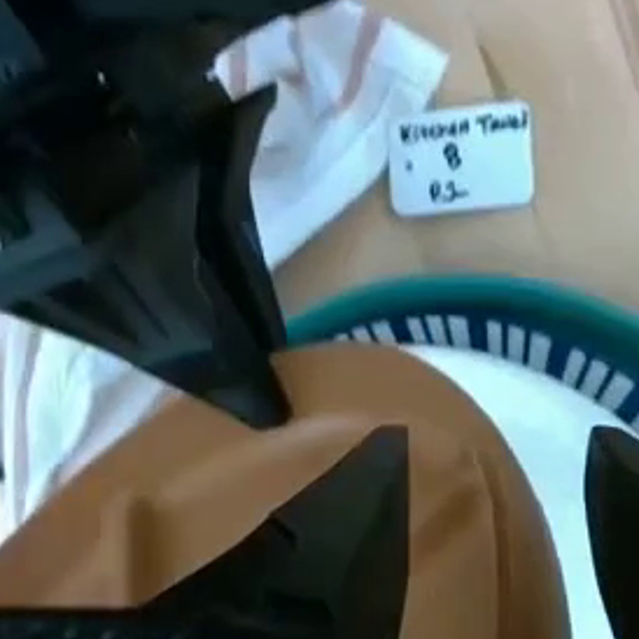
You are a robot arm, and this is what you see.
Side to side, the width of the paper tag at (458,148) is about 49 mm.
